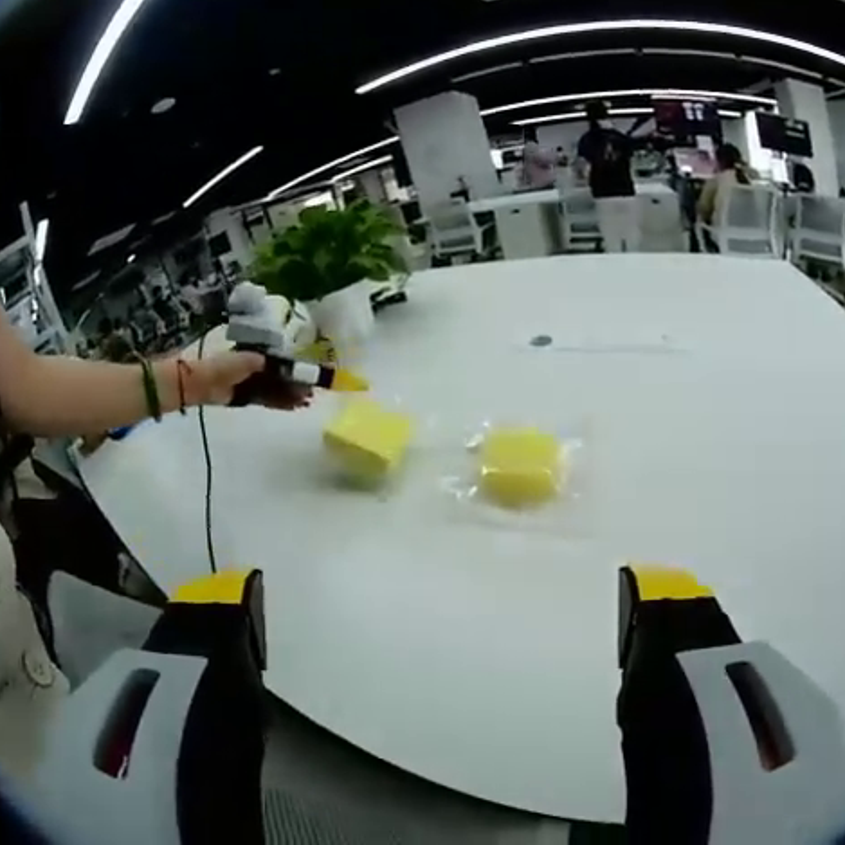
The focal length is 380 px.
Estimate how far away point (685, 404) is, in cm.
39.7
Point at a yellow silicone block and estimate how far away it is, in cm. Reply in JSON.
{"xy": [519, 456], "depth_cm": 36.1}
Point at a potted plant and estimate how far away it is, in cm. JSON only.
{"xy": [319, 260], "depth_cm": 67.3}
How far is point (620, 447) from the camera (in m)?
0.376
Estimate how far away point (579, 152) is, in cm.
227.1
